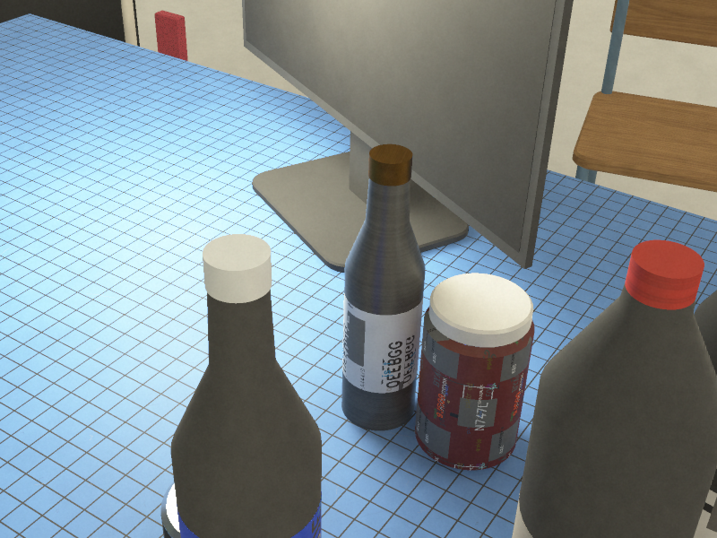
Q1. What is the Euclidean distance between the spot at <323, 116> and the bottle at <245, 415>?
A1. 85 centimetres

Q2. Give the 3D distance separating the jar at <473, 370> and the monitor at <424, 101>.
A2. 30 centimetres

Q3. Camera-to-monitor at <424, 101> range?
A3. 86 centimetres

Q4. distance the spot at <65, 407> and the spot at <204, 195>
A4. 36 centimetres

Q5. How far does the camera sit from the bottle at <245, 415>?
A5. 44 centimetres

